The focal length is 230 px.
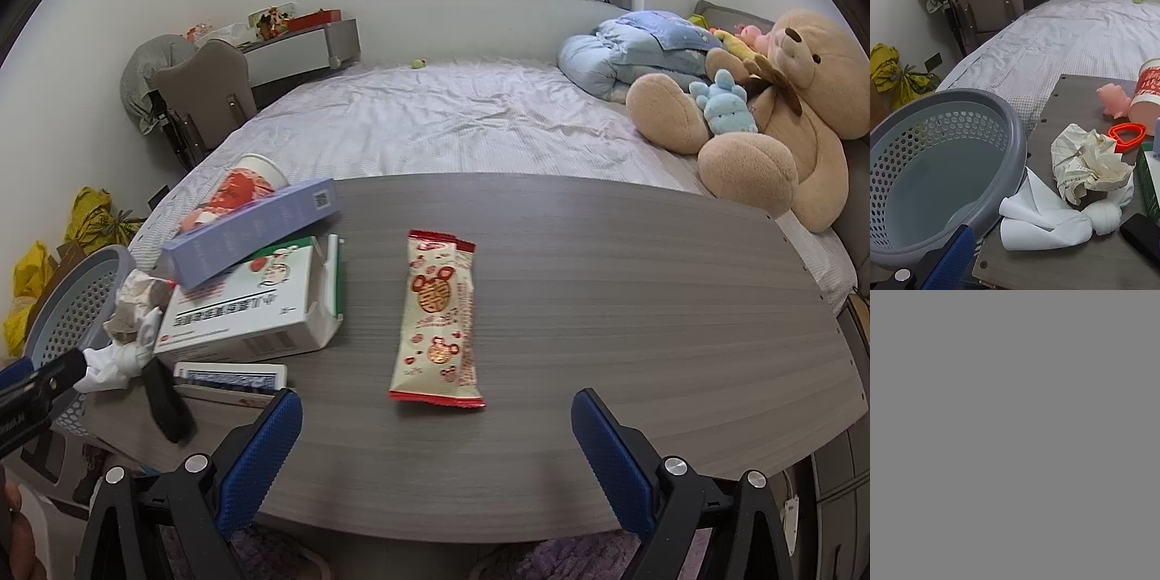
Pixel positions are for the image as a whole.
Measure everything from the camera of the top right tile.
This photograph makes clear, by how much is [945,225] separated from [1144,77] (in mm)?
469

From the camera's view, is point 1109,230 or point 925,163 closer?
point 1109,230

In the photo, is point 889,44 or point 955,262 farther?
point 889,44

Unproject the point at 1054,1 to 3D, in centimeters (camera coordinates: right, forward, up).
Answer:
(18.4, 115.7, 85.2)

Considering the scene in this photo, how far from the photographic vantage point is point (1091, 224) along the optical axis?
158 millimetres

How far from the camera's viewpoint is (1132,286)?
135 millimetres

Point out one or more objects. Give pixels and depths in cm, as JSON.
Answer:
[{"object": "crumpled paper", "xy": [1091, 167], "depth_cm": 17.7}, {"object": "white cloth", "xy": [1045, 219], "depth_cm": 17.3}]

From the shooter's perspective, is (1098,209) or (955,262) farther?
(1098,209)

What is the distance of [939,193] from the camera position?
0.445 m

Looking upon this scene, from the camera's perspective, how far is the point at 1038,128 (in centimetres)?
28.2

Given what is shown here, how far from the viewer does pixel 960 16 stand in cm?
129.3

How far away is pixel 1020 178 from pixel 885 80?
1.231m

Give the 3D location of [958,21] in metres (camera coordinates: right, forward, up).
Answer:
(-0.423, 1.362, 0.821)

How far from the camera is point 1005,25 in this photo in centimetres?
123.3

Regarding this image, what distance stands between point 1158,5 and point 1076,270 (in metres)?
1.512

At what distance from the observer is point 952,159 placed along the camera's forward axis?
0.421m

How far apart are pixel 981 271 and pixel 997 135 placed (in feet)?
0.672

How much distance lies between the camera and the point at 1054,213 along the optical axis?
180mm
